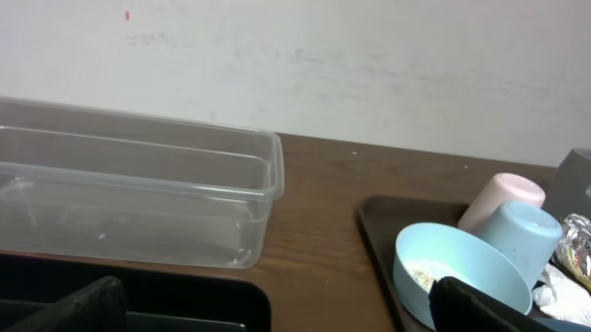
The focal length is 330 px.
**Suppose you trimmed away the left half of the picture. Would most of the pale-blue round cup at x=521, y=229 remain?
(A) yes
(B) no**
A

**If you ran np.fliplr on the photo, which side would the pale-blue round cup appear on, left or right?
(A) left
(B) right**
A

